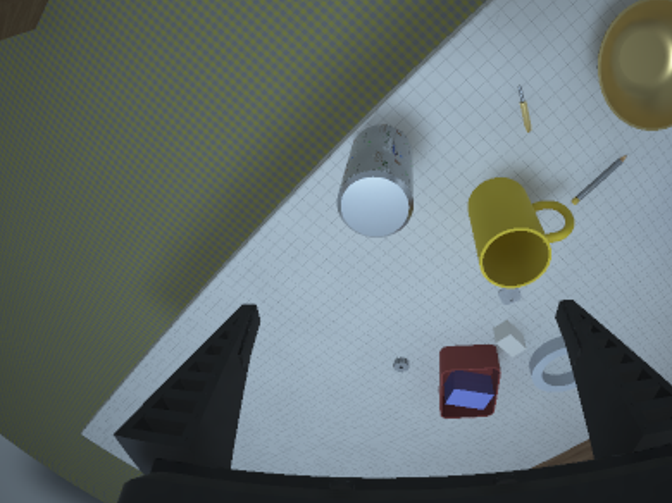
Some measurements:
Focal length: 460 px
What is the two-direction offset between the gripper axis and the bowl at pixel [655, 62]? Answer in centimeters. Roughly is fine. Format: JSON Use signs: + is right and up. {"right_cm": 28, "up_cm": 3}
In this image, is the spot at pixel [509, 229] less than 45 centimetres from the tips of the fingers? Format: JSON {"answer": true}
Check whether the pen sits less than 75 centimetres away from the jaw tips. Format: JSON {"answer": true}
